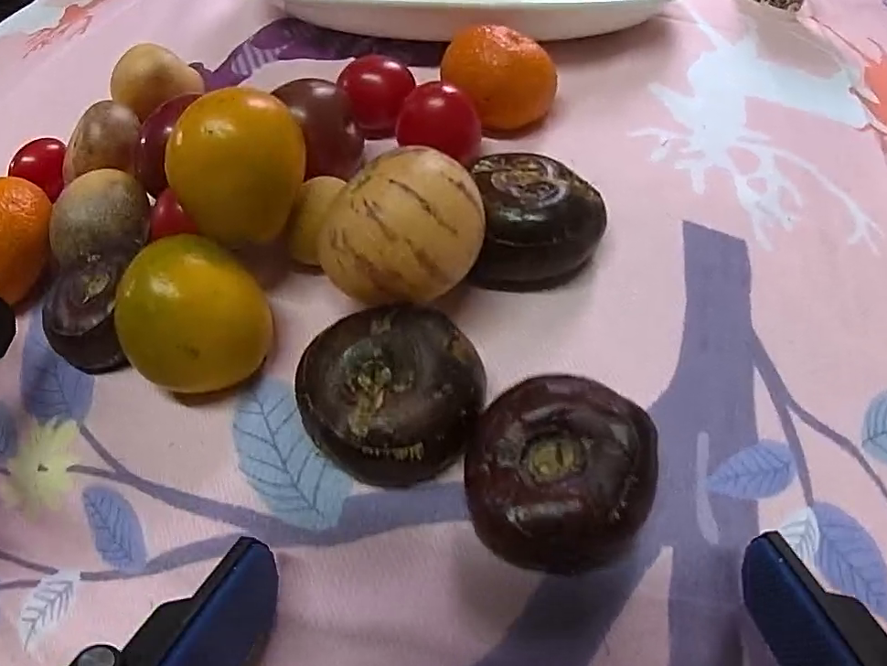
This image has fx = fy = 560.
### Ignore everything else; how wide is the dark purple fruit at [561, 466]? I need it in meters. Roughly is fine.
0.04 meters

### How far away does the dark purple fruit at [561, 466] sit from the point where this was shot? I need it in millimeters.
110 millimeters

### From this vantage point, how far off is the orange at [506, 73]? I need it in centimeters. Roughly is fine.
18 centimeters

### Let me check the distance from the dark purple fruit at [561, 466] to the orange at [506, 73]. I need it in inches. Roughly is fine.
6 inches

